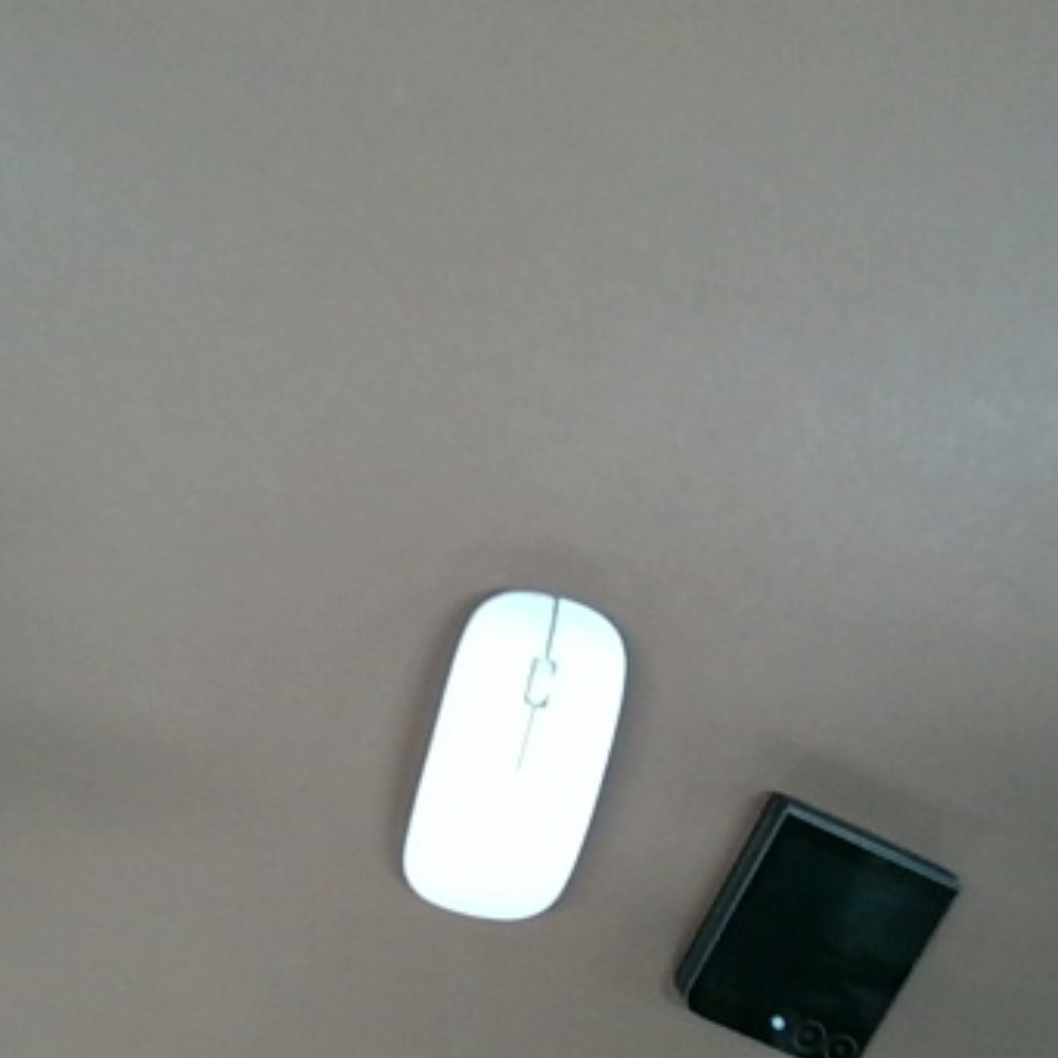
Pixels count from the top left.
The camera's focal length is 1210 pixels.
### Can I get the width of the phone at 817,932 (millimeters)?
74 millimeters

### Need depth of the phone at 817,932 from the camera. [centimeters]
41.1 centimeters

